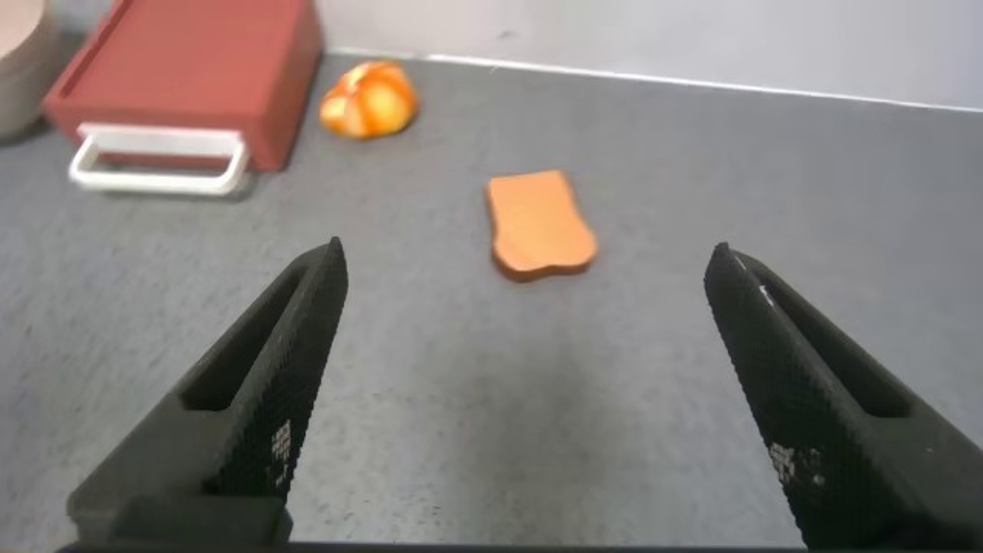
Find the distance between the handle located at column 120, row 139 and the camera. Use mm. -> Roughly 465mm from the viewpoint.
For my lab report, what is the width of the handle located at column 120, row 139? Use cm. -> Probably around 6.2cm.
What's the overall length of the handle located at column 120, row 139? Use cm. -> 15.5cm, roughly.
